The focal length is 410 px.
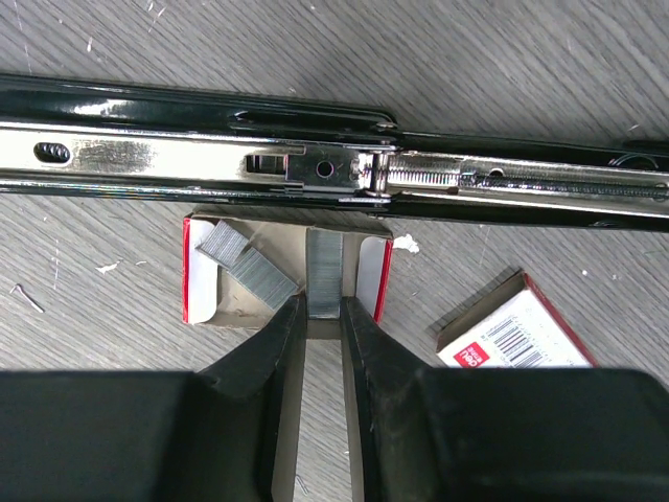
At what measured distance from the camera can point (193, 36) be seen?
12.1 centimetres

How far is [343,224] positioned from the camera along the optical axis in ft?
0.472

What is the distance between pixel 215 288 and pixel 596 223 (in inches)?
4.75

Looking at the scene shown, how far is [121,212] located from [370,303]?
0.092 meters

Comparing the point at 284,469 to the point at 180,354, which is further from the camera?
the point at 180,354

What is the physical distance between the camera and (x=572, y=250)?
14.6 cm

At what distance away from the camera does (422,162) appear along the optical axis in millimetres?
112

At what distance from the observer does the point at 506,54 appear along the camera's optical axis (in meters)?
0.124

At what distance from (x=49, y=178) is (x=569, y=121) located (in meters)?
0.155

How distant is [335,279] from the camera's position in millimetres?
147

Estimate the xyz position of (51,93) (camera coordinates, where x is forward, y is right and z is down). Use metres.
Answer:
(0.120, -0.082, -0.048)

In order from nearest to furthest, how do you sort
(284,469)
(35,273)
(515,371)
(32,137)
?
1. (515,371)
2. (284,469)
3. (32,137)
4. (35,273)

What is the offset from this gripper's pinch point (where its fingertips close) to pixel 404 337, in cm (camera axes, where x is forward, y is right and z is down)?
(0.8, 3.1, 1.3)

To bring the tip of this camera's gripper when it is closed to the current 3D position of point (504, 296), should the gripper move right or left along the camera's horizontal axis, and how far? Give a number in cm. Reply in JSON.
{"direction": "right", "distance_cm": 6.4}

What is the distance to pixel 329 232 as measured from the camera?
0.466ft

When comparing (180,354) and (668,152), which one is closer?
(668,152)

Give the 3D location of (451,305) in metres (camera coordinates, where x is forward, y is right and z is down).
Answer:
(0.153, 0.046, 0.019)

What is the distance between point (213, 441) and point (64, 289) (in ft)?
0.446

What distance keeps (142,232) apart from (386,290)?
0.088m

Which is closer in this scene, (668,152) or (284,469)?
(284,469)

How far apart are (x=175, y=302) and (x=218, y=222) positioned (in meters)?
0.037

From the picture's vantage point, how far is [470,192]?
0.115 metres

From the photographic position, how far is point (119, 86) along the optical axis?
0.124 m

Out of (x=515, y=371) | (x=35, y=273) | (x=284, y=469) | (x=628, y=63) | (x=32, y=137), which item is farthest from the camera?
(x=35, y=273)

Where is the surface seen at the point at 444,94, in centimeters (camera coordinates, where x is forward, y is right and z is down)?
(12.8, 3.6, -5.0)

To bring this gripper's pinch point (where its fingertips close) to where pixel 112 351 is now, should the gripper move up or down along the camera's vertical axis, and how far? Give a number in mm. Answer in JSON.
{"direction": "down", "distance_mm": 19}

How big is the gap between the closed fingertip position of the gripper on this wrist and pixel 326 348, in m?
0.020
